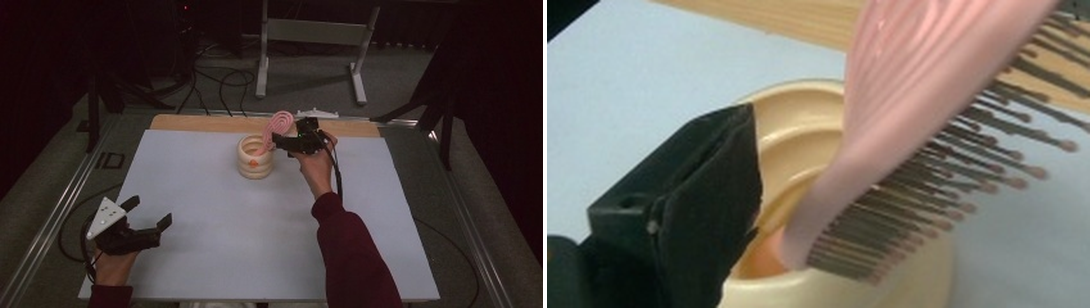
I want the one farther from the camera, the surface at <613, 158> or the surface at <595, 258>.
surface at <613, 158>
Between the surface at <796, 246> and the surface at <582, 198>, which is nearer the lens?
surface at <796, 246>
Camera distance of the surface at <1035, 280> (centimetres)? No need to be exact. Number only.
22
what is distance of the surface at <701, 49> to the camera
Report lengths in centimetres. No need to be exact. Number only.
41
